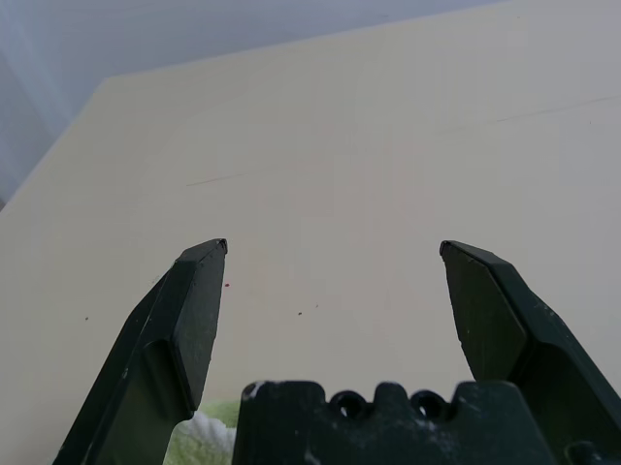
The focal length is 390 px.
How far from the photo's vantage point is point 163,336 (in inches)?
3.02

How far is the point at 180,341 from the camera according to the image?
0.265 feet

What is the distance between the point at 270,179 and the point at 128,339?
33.6 cm

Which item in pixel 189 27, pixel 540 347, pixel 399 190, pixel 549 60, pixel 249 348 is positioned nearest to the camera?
pixel 540 347

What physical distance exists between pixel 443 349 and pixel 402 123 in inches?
12.14

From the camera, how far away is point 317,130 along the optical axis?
0.476 metres

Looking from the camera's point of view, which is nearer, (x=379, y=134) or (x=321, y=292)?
(x=321, y=292)

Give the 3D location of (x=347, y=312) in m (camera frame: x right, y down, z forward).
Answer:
(0.026, 0.053, 0.261)

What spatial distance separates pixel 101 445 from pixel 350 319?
0.207 m

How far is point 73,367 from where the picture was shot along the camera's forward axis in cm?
25.4

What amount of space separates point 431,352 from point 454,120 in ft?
1.037

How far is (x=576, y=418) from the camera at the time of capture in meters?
0.068

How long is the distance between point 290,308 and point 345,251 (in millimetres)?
68

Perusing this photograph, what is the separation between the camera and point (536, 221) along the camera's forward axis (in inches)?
12.03

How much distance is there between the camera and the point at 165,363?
79 mm

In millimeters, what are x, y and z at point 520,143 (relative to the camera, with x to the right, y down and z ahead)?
(219, -95, 394)

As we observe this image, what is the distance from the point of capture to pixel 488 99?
0.481 m

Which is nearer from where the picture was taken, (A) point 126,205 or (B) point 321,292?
(B) point 321,292

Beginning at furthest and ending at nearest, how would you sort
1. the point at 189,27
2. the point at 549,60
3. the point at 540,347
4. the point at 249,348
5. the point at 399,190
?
1. the point at 189,27
2. the point at 549,60
3. the point at 399,190
4. the point at 249,348
5. the point at 540,347

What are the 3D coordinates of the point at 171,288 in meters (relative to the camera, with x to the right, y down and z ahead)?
(-0.032, 0.012, 0.089)

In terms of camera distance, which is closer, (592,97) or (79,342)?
(79,342)

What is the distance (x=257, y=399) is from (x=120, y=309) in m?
0.269

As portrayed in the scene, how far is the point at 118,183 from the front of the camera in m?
0.442
